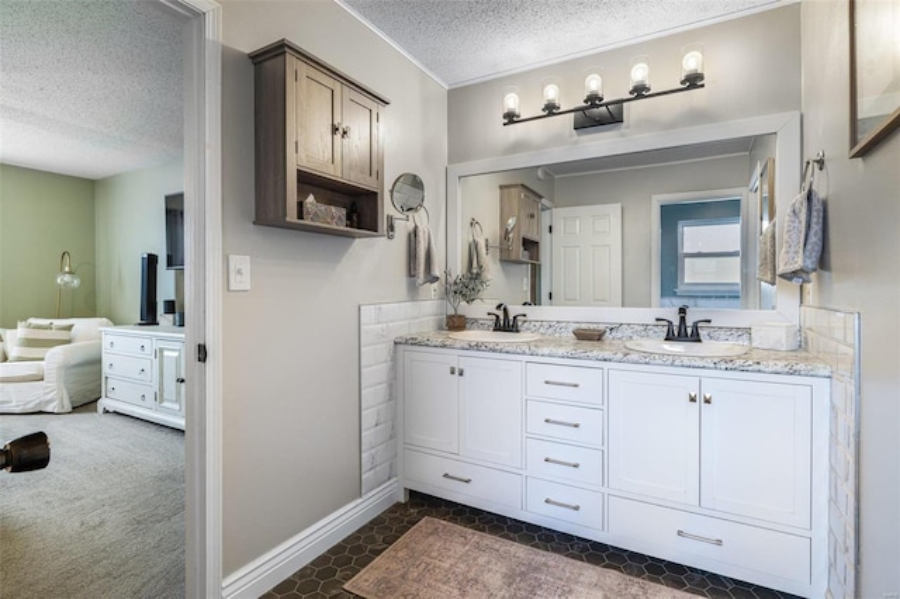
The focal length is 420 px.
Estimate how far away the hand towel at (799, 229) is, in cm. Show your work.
Endpoints: (810, 187), (798, 282)
Physical span ≈ 34.8 cm
Span in the image = √((810 − 798)² + (282 − 187)²) = 96 px
Depth = focal length × physical span ÷ span in the image = 420 × 34.8 ÷ 96 = 152.2 cm
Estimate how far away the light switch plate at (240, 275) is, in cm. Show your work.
Endpoints: (239, 254), (239, 291)
Physical span ≈ 13.4 cm
Span in the image = 291 − 254 = 37 px
Depth = focal length × physical span ÷ span in the image = 420 × 13.4 ÷ 37 = 152.1 cm
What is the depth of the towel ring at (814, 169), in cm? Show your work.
Endpoints: (824, 151), (803, 187)
Physical span ≈ 16.0 cm
Span in the image = √((824 − 803)² + (187 − 151)²) = 42 px
Depth = focal length × physical span ÷ span in the image = 420 × 16.0 ÷ 42 = 160.0 cm
